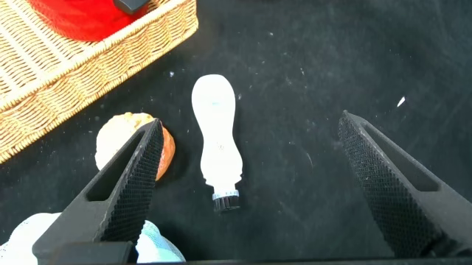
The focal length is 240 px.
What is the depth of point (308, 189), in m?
0.269
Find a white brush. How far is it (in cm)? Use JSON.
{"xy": [217, 140], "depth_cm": 24.4}
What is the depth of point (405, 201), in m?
0.074
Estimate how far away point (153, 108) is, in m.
0.284
